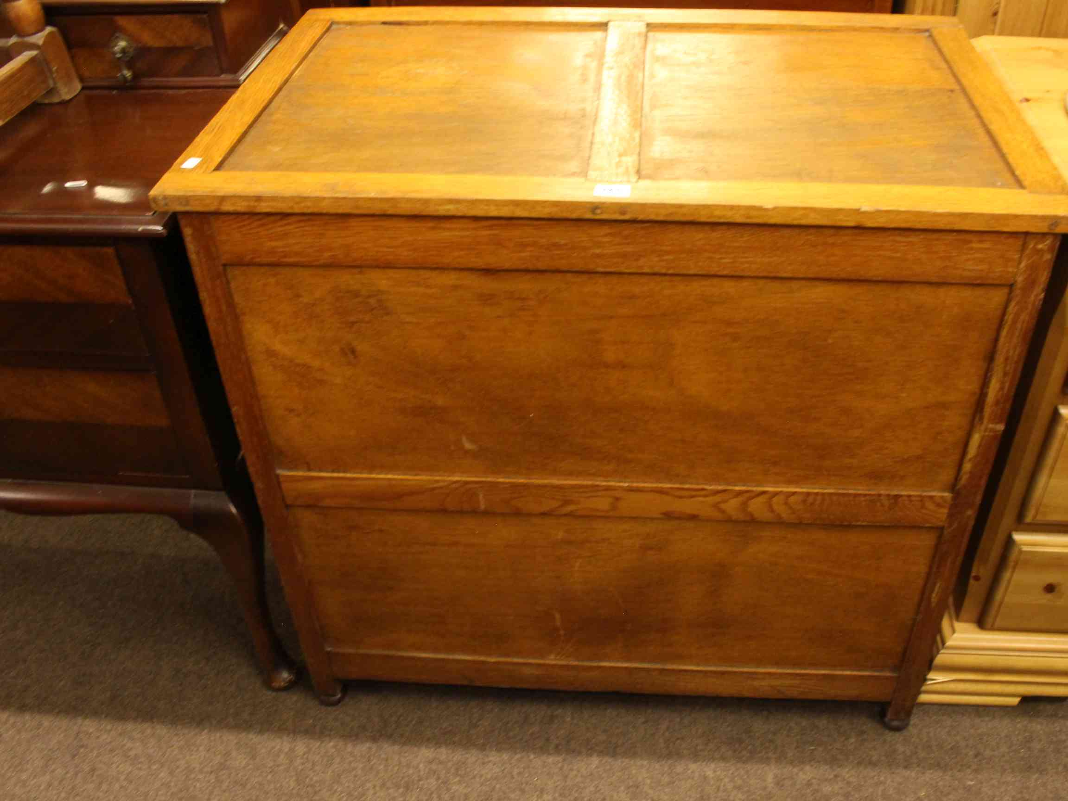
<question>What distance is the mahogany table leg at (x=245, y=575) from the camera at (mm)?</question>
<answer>1878 millimeters</answer>
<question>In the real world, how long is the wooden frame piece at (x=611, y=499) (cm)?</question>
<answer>77.6 centimeters</answer>
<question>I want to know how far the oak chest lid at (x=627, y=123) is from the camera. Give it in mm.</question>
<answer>1615 millimeters</answer>
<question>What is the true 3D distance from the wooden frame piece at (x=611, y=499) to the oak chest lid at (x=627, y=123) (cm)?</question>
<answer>43.4 centimeters</answer>
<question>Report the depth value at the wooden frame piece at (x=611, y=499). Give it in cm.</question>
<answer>172.6 centimeters</answer>
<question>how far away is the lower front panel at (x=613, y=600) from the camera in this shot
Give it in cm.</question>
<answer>184.6 centimeters</answer>
